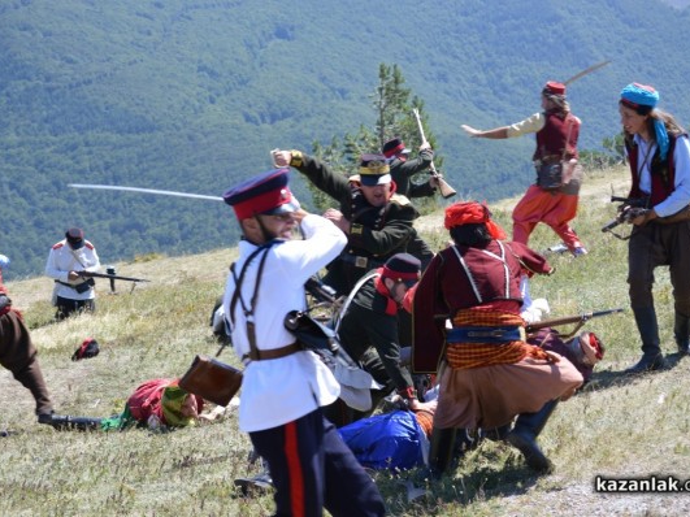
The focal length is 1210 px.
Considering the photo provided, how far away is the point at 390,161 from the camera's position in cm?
1130

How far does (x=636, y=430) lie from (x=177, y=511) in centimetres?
279

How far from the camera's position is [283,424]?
5.48 m

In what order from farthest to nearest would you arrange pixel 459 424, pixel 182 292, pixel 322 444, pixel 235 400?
pixel 182 292, pixel 235 400, pixel 459 424, pixel 322 444

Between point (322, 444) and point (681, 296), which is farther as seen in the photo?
point (681, 296)

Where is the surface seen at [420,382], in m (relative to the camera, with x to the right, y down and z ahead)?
(0.54, 0.90, 8.75)

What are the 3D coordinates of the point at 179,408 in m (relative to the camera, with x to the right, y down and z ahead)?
(-1.39, 1.26, 10.19)

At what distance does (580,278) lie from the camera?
1318cm

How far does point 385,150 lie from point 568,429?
5189mm

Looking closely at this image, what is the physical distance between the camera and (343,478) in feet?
18.5

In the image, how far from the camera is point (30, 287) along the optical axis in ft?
78.9

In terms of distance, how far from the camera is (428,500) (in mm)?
6531

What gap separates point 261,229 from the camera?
5587 mm

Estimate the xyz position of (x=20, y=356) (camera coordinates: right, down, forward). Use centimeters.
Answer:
(-304, 92, 1136)

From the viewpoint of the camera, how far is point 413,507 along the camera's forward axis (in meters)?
6.54

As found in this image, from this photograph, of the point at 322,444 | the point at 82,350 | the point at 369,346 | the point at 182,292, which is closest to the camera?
the point at 322,444

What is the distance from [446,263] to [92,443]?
179 inches

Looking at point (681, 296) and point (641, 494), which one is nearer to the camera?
point (641, 494)

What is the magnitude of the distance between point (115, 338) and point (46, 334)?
4.51 ft

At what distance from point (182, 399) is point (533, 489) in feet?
14.4

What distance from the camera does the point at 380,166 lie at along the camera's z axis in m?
9.15

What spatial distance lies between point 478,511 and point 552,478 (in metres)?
0.56

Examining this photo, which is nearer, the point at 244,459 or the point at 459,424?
the point at 459,424
